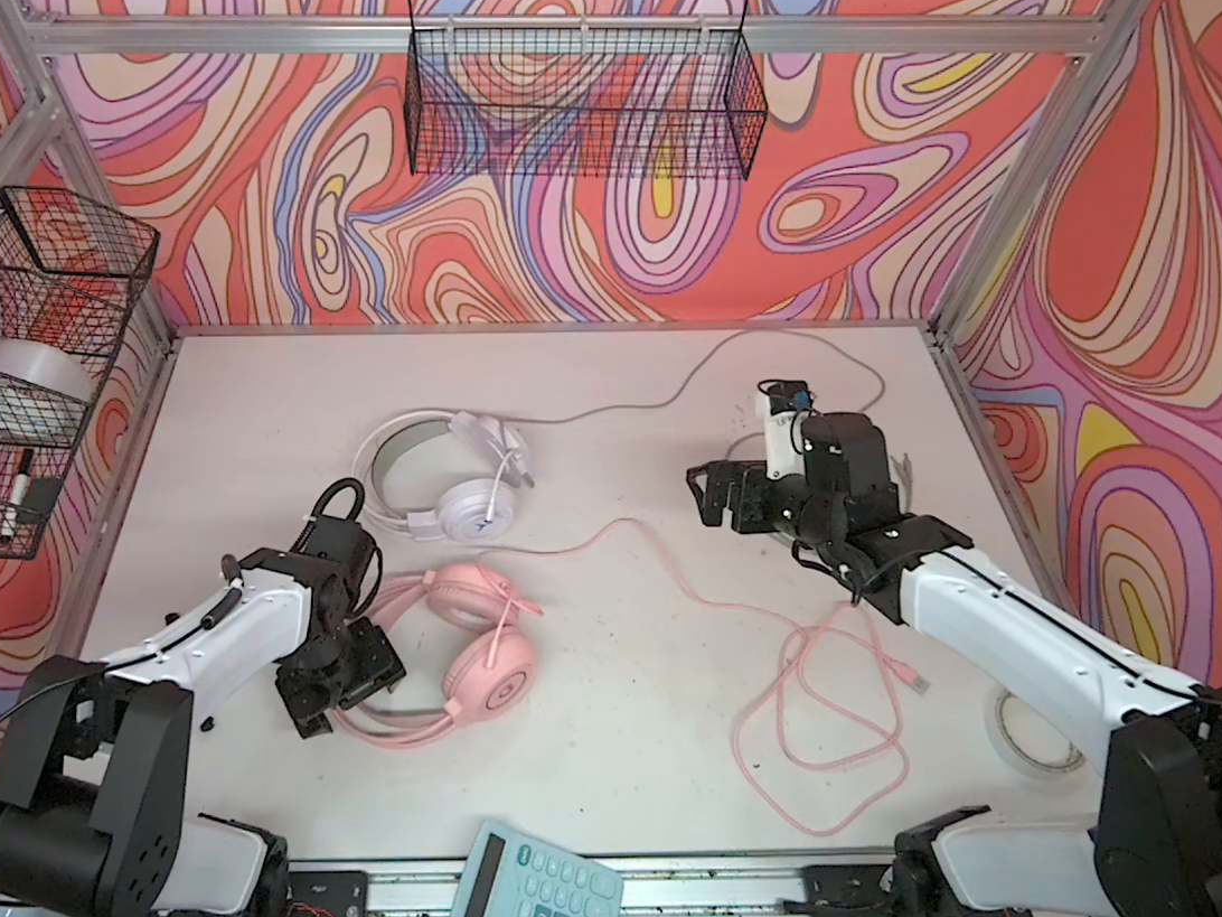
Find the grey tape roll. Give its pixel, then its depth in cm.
(45, 393), 71.5 cm
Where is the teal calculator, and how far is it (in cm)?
(528, 913), 72.7 cm
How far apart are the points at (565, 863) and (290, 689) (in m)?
0.304
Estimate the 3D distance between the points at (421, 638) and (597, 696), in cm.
20.5
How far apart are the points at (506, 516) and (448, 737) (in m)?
0.249
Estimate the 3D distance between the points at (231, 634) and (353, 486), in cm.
29.2
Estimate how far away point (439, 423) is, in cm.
107.7
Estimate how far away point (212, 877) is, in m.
0.583
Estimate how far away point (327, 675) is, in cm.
74.8
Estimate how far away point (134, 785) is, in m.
0.431
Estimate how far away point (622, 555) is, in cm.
99.5
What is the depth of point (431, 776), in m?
0.829
